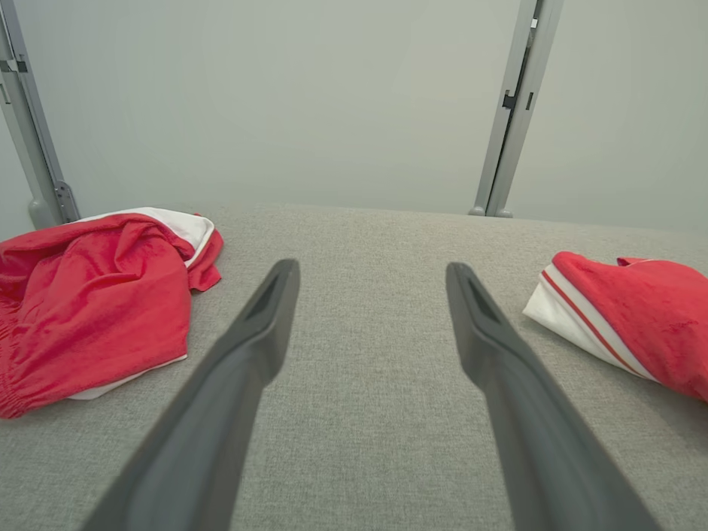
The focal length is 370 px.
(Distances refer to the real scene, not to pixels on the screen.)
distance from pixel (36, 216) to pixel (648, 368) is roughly 98 centimeters
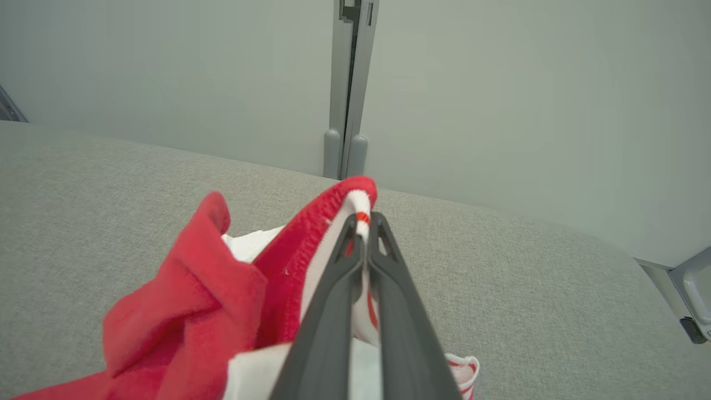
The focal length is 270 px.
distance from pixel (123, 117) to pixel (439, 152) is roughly 84 centimeters
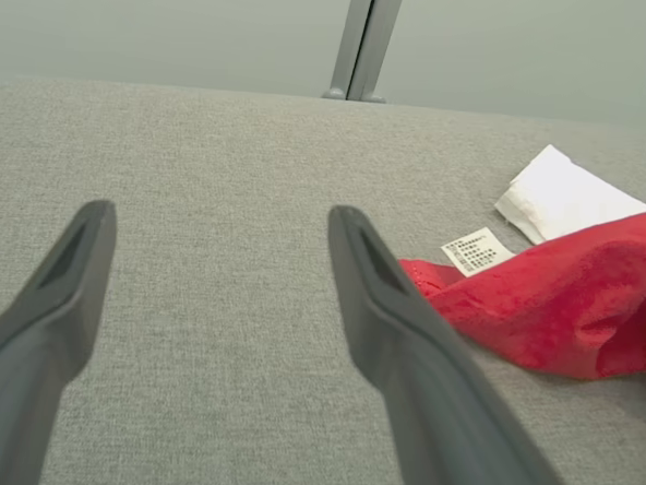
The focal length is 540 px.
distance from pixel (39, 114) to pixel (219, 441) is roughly 28 centimeters
